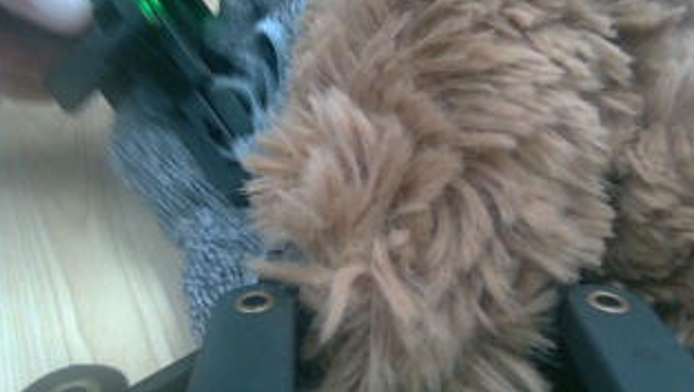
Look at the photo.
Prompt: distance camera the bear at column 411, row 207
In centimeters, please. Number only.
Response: 7.2

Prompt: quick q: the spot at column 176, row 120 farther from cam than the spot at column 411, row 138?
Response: yep

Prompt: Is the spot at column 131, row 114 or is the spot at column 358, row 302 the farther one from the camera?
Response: spot at column 131, row 114

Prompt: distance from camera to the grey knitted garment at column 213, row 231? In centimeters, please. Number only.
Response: 16.3

